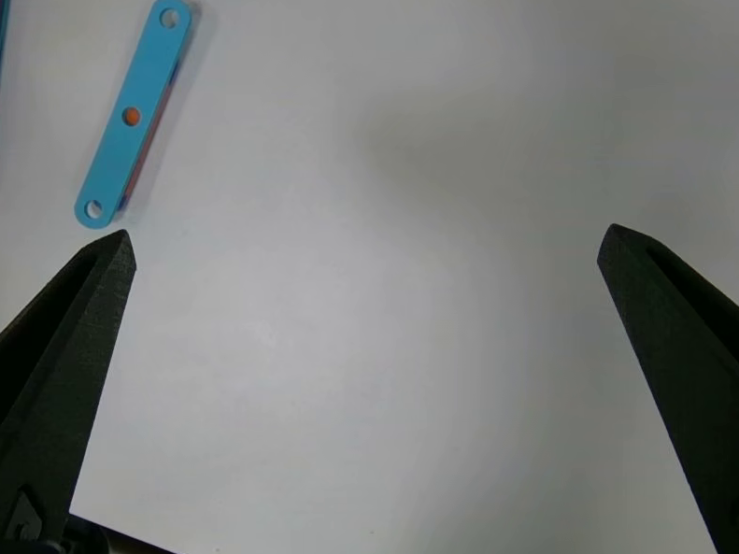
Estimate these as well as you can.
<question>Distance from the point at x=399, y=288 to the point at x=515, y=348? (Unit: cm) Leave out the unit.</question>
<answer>6.4</answer>
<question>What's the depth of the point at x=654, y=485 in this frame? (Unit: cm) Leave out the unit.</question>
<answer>31.5</answer>
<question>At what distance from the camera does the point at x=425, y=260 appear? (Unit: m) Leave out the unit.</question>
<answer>0.305</answer>
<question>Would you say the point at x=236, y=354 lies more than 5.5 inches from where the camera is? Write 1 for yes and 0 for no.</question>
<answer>1</answer>
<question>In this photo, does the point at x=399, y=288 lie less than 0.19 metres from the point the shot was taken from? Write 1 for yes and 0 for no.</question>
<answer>0</answer>
